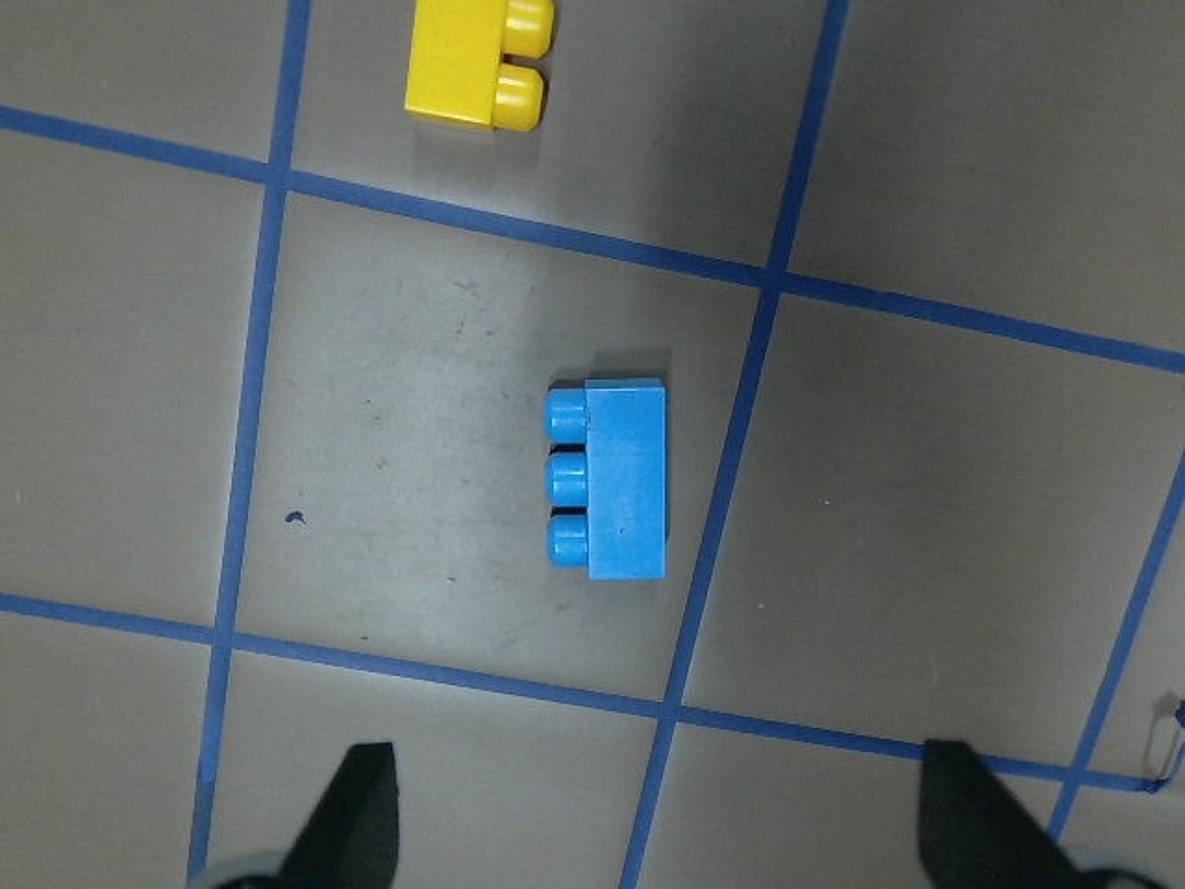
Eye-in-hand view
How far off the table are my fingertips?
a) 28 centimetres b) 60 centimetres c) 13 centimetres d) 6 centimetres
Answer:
a
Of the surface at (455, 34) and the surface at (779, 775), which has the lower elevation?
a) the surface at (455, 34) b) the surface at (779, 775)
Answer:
b
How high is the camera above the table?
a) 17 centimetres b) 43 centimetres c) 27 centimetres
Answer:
b
